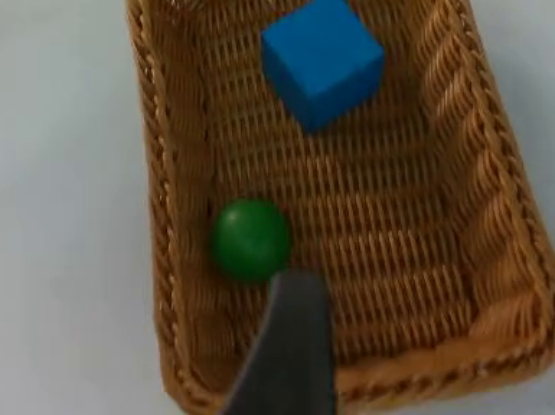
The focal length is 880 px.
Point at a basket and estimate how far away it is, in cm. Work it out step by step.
Pixel: (147, 85)
Opposite edges: (149, 184), (508, 121)
Apparent size = √((508 - 149)² + (184 - 121)²) = 364 px
Physical size ≈ 18.9 cm
Depth = focal length × physical size / apparent size = 880 × 18.9 / 364 = 45.7 cm
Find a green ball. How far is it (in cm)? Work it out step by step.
Pixel: (248, 238)
Opposite edges: (251, 199), (251, 284)
Apparent size = 284 - 199 = 85 px
Physical size ≈ 4.4 cm
Depth = focal length × physical size / apparent size = 880 × 4.4 / 85 = 45.6 cm
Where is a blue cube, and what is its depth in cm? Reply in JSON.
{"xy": [322, 58], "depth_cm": 47.4}
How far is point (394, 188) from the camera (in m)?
0.501
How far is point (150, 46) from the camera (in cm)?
48.7
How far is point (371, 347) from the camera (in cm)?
45.7
